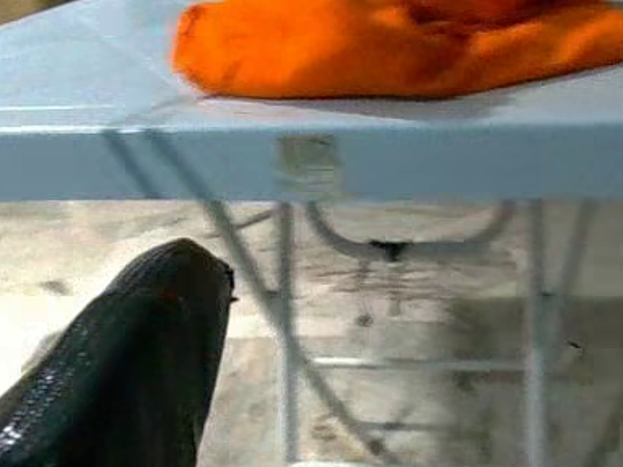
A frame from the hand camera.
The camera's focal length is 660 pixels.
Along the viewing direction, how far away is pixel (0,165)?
~37.5 centimetres
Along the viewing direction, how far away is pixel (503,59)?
~33.3 centimetres
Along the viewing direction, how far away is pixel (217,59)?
~37.8 centimetres
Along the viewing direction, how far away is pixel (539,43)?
~34.4 centimetres
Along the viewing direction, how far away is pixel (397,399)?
~117.3 centimetres
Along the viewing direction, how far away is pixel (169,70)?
~43.3 centimetres
